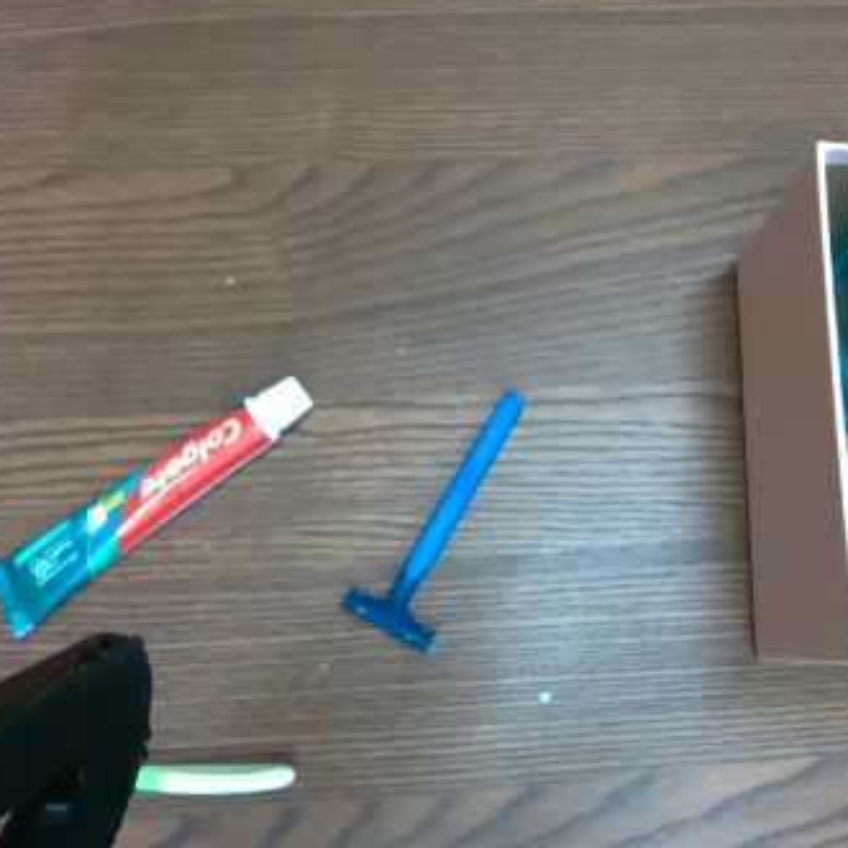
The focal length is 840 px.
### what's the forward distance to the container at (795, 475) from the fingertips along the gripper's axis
~19.6 centimeters

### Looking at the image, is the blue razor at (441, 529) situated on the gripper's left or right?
left

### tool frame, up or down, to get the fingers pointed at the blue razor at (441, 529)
down

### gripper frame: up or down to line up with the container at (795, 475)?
down

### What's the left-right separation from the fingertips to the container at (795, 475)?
9.6 centimeters to the right

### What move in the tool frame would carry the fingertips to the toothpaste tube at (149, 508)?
15.9 centimeters to the left / 12.0 centimeters down / 21.0 centimeters forward

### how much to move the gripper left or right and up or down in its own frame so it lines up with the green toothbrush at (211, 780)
12.5 centimeters to the left / 20.0 centimeters down

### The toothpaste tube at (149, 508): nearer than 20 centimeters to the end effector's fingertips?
nope

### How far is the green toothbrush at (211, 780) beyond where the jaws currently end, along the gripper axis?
~14.6 centimeters

